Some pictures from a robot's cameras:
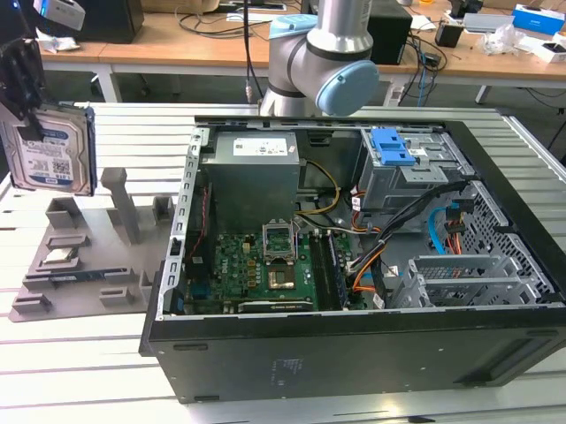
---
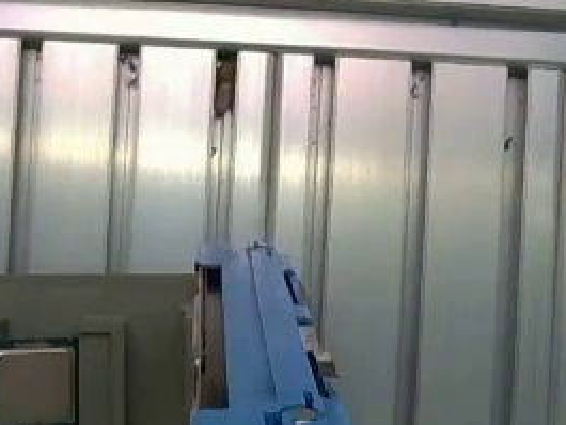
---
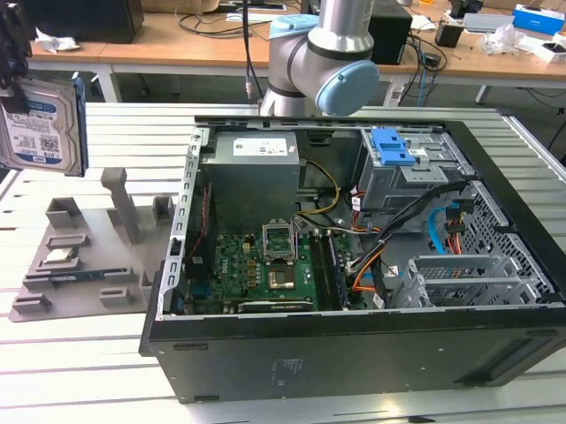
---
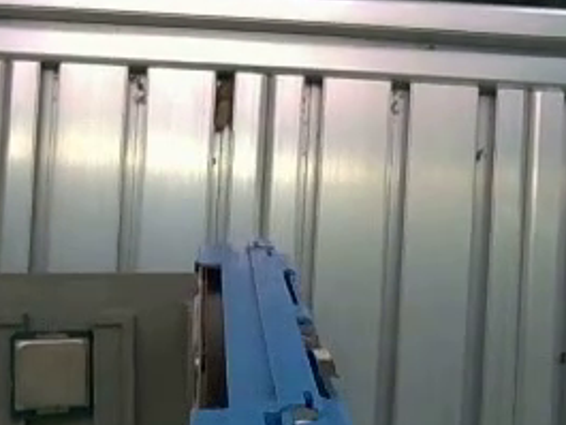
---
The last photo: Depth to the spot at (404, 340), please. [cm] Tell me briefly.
Estimated at 38.9 centimetres.

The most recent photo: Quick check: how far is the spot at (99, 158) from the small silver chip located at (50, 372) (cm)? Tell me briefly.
Around 9.8 centimetres, point to point.

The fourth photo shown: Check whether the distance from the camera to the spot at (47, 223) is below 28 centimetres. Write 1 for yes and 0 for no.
0

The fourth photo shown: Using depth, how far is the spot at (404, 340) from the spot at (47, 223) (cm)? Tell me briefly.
About 17.1 centimetres, straight-line.

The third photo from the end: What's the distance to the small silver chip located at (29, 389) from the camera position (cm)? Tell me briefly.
31.6 centimetres or so.

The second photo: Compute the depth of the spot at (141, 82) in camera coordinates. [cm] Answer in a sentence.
The camera is 34.5 centimetres from the spot at (141, 82).

